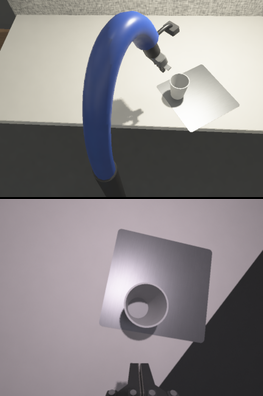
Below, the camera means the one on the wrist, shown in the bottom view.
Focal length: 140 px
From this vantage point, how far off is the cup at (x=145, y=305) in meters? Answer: Around 0.334 m.
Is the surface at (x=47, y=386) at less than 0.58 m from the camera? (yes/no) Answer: Yes.
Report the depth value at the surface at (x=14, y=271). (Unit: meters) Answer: Around 0.315 m.
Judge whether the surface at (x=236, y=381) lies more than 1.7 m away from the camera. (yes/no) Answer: No.
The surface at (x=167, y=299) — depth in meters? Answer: Around 0.245 m.
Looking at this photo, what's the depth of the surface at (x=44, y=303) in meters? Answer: Around 0.313 m.
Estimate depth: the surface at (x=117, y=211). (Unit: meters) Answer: Around 0.365 m.
